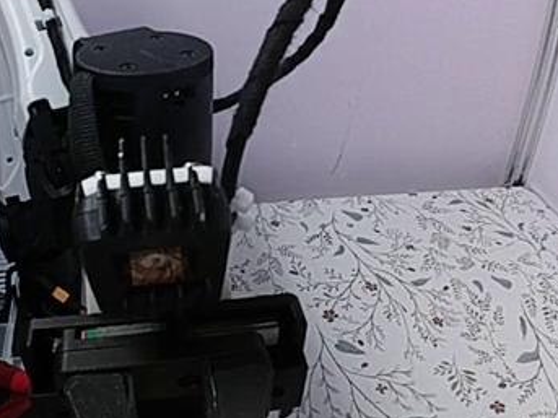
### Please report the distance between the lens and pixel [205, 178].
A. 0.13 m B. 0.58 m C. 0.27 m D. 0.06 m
A.

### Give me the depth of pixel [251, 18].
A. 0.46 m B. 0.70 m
B.

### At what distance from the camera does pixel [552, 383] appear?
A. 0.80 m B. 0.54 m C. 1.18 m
B.

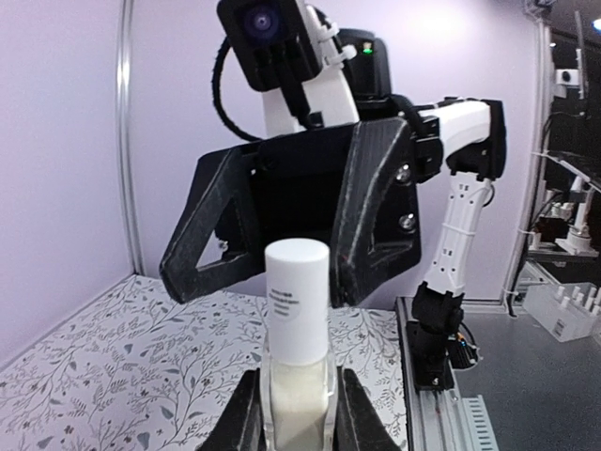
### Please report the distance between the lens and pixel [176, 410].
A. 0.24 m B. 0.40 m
B.

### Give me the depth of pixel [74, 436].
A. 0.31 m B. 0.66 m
A.

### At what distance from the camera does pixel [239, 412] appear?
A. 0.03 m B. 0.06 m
B.

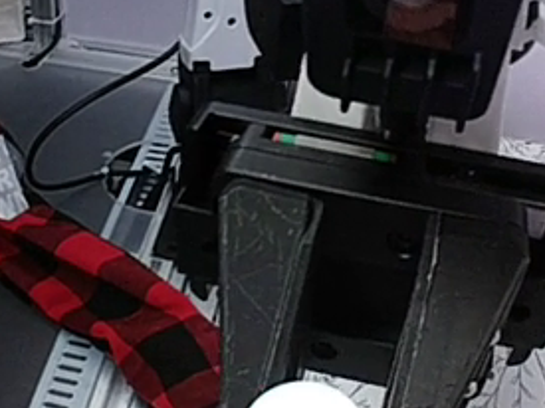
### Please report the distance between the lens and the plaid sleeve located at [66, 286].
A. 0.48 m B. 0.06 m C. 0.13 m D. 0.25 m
A.

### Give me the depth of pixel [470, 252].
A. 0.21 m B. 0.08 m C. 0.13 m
C.

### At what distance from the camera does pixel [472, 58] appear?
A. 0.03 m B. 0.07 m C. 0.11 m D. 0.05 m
C.

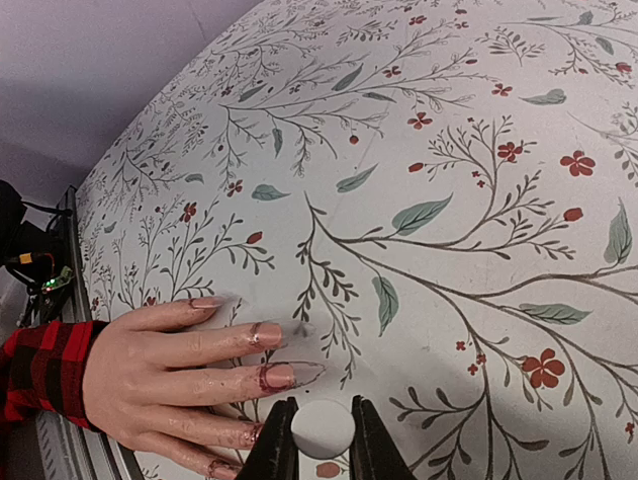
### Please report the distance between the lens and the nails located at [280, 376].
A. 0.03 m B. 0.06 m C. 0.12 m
C.

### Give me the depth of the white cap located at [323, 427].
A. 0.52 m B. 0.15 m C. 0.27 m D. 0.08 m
D.

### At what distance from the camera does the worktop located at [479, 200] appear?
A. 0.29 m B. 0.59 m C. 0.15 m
C.

